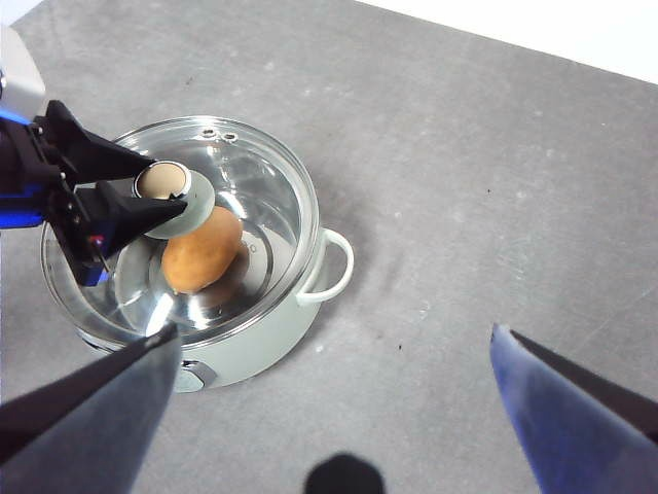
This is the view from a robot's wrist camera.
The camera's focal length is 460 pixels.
<question>Quick question: does the lid need to move left to line up with the motionless gripper?</question>
<answer>no</answer>
<question>Can you tell if your hand is to the right of the potato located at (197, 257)?</question>
<answer>yes</answer>
<question>Going by the picture alone, is the potato up or down from the lid? One word.</question>
<answer>down</answer>
